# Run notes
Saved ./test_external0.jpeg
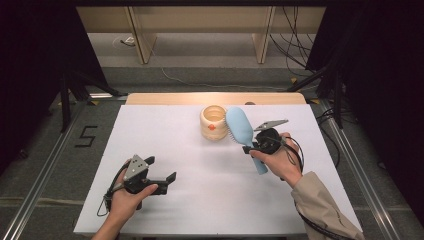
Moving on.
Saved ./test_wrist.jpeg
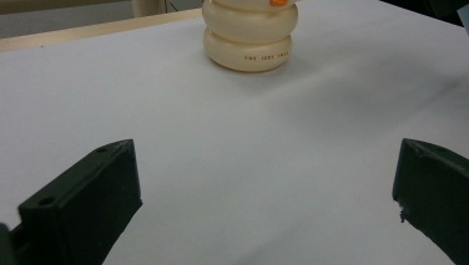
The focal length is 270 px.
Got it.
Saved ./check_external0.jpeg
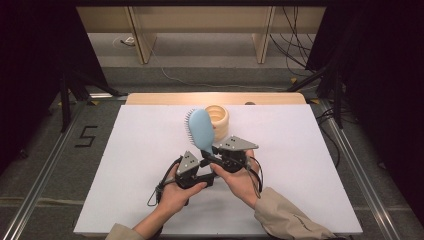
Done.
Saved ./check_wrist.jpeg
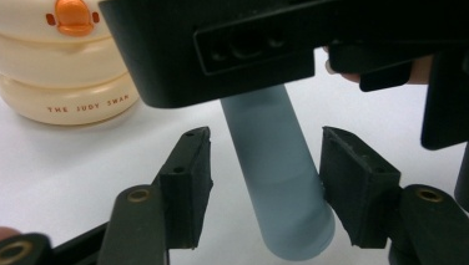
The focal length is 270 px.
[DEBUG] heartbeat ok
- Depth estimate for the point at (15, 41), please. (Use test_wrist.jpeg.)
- About 0.363 m
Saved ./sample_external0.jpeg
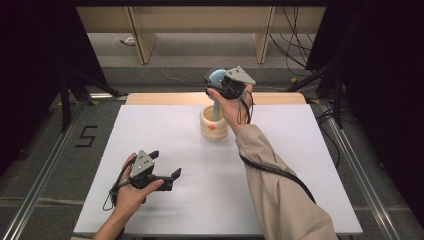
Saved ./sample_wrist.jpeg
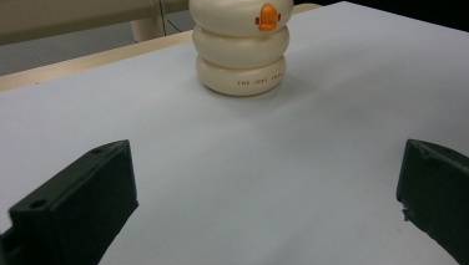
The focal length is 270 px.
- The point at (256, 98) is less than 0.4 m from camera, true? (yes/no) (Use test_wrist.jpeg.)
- Yes
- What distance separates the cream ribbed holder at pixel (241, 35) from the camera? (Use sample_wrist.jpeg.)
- About 0.248 m
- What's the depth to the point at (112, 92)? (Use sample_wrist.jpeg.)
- About 0.305 m
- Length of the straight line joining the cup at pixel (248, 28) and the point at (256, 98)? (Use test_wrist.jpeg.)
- About 0.069 m
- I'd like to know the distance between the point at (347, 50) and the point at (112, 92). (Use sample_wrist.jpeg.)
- About 0.320 m
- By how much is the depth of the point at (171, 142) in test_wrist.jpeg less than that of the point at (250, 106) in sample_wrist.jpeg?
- 0.068 m
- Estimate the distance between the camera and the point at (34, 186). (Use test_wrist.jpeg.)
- About 0.176 m
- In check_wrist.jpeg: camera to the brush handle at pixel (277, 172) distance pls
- About 0.092 m
